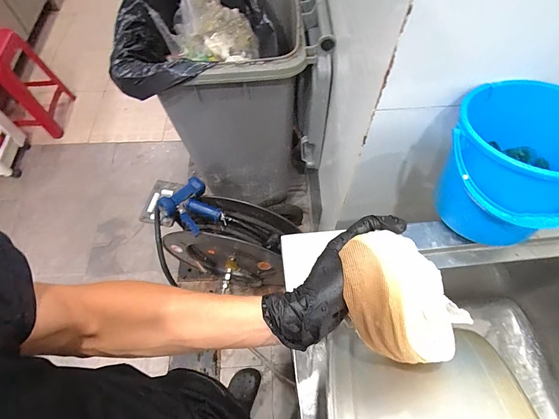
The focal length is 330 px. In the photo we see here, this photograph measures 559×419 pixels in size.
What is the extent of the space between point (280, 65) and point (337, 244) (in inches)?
21.36

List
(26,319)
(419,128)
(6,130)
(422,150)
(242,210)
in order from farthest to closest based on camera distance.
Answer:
(6,130), (242,210), (422,150), (419,128), (26,319)

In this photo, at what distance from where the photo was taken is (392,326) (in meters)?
0.293

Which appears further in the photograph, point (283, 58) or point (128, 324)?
point (283, 58)

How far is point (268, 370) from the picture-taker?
1.211 metres

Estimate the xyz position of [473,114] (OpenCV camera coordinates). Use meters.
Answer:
(0.290, -0.142, 0.488)

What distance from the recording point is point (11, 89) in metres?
1.504

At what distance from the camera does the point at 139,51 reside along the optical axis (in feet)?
2.496

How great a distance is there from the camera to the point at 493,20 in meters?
0.382

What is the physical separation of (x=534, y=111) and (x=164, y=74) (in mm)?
695

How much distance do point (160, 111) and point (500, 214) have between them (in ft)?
5.194

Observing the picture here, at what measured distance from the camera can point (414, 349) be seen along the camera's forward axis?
29.6cm

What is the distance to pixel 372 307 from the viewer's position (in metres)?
0.292

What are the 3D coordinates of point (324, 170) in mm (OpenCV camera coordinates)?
(152, -131, 1108)

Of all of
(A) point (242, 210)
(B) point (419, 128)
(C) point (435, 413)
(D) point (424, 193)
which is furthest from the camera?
(A) point (242, 210)

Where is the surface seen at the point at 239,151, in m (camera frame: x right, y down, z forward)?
(-0.132, -0.193, 1.084)

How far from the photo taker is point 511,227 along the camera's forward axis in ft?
1.644

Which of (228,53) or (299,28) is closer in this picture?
(299,28)

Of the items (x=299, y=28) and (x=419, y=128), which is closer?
(x=419, y=128)

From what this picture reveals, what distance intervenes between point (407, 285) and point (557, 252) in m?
0.385

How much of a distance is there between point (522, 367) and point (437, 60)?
2.337 ft

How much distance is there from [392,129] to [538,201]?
22.4 cm

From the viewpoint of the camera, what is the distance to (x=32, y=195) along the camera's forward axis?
1.640 metres
